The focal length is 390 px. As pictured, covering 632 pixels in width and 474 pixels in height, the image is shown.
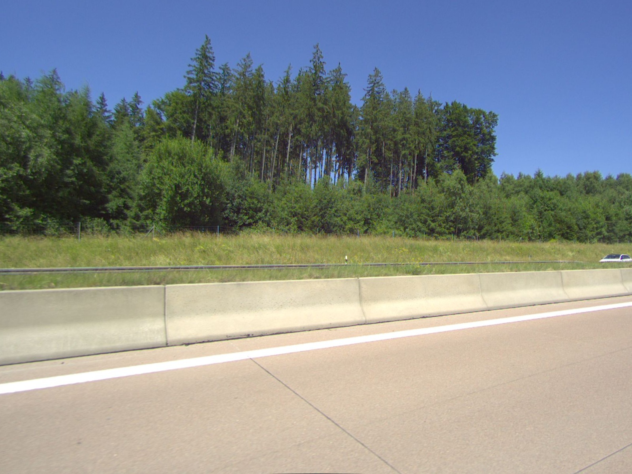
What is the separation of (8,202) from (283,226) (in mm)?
22347

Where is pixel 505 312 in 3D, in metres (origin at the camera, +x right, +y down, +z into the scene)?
(4.02, 1.54, 8.23)

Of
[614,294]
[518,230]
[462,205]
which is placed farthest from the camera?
[518,230]

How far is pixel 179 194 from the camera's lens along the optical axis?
3405cm

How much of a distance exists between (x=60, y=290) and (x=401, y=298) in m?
5.82

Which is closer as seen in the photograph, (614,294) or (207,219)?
(614,294)

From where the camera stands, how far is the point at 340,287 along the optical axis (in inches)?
285

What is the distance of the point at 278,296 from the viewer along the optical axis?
6.55 m

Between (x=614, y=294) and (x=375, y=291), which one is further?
(x=614, y=294)

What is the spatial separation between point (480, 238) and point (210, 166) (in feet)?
117

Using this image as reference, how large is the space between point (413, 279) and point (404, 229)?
4233 centimetres

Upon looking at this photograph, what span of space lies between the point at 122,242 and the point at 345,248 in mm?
17850

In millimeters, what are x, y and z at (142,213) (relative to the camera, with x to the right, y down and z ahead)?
(-14832, -1924, 33388)

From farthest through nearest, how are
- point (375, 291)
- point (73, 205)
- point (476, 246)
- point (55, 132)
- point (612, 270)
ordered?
1. point (476, 246)
2. point (73, 205)
3. point (55, 132)
4. point (612, 270)
5. point (375, 291)

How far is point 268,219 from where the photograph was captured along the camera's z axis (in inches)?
1589

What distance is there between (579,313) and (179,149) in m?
33.9

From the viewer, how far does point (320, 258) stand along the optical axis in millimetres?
31742

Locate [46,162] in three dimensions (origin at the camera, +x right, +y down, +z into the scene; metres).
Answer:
(-19.39, -5.14, 28.16)

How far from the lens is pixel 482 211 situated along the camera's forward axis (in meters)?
59.8

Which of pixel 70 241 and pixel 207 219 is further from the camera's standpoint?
pixel 207 219

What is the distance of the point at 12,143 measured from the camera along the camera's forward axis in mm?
26784

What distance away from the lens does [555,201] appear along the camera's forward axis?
238ft

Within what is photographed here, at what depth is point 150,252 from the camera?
25954mm
